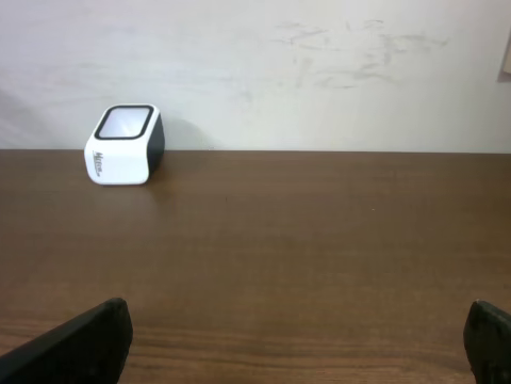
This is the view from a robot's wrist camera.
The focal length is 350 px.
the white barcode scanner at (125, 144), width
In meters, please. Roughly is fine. 0.11 meters.
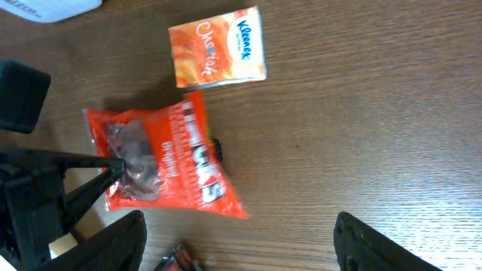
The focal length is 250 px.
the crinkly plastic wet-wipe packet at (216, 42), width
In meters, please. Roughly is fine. 0.05 meters.
